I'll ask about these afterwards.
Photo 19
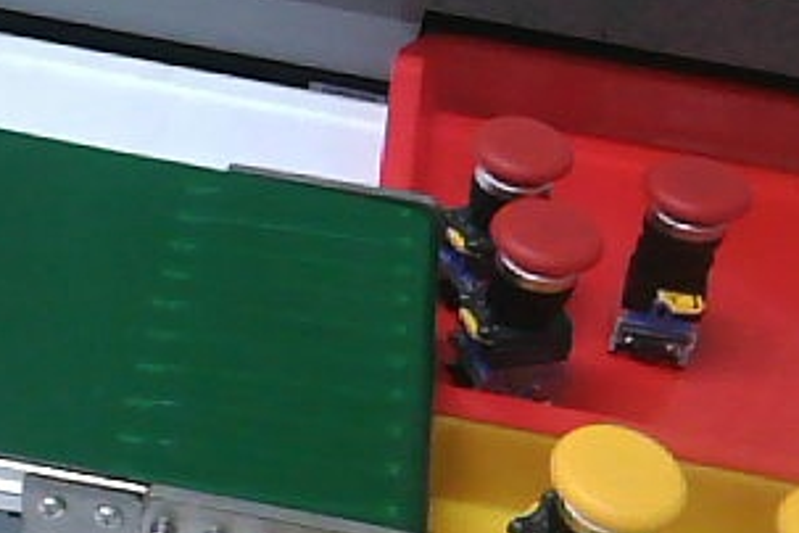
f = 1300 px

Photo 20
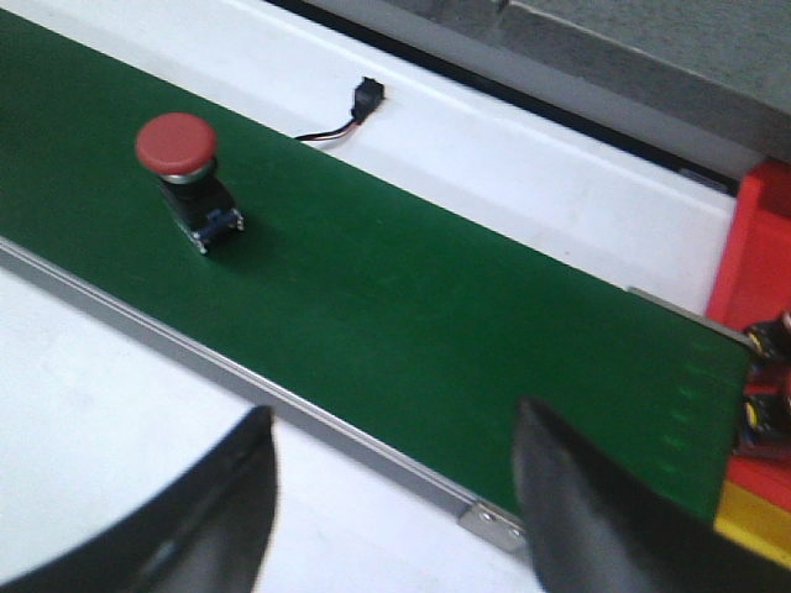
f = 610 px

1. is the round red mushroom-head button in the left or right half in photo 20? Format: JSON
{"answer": "left"}
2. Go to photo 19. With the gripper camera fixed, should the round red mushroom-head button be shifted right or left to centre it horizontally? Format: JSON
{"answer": "left"}
